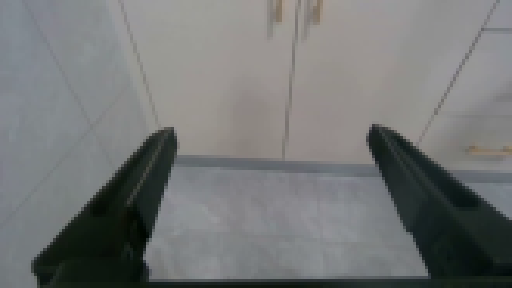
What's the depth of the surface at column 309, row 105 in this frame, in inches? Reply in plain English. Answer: The camera is 29 in from the surface at column 309, row 105.
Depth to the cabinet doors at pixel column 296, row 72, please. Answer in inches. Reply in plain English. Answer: 26 in.
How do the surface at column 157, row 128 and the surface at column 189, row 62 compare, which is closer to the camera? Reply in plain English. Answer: That's the surface at column 189, row 62.
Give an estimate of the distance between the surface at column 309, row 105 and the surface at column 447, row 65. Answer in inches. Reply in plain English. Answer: It's about 13 in.
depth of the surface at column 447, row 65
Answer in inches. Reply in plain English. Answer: I'd estimate 25 in.
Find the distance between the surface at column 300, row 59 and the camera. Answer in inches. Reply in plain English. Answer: Estimated at 25 in.
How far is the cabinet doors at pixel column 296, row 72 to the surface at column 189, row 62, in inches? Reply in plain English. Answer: Around 11 in, point to point.
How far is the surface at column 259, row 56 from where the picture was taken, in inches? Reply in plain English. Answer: Maybe 25 in.
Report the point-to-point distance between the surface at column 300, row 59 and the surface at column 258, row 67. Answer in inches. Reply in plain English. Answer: Approximately 4 in.
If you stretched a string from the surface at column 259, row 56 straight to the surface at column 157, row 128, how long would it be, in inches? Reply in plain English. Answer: Straight line: 16 in.
